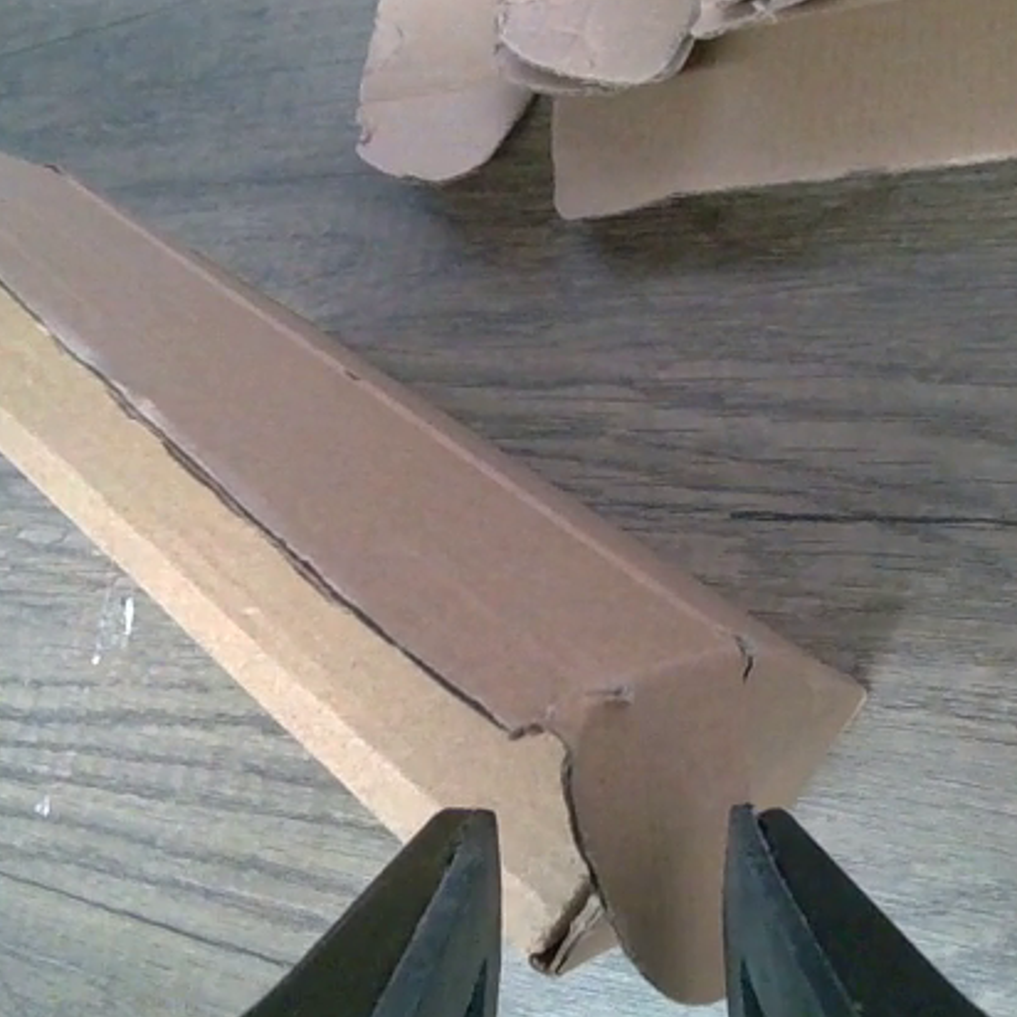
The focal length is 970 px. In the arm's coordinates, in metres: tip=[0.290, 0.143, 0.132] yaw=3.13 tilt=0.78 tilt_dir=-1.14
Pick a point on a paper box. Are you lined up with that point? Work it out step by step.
Paper box: at (460, 640)
Going straight down, the gripper lands at: (624, 862)
Gap right in the image ≈ -0.015 m
Gap up in the image ≈ 0.023 m
Image right, in the arm's axes = (cos(yaw), sin(yaw)) = (cos(3.13), sin(3.13)) = (-1.000, 0.012)
Image up, in the arm's axes = (-sin(yaw), cos(yaw)) = (-0.012, -1.000)
Move = gap right * image right + gap up * image up = -0.015 * (-1.000, 0.012) + 0.023 * (-0.012, -1.000) = (0.015, -0.023) m
Goal = tip + move = (0.290, 0.143) + (0.015, -0.023) = (0.305, 0.120) m
Length of the move = sqrt(0.015^2 + (-0.023)^2) = 0.027 m
Lined up (within 0.02 m)? 0.027 >= 0.02, so no
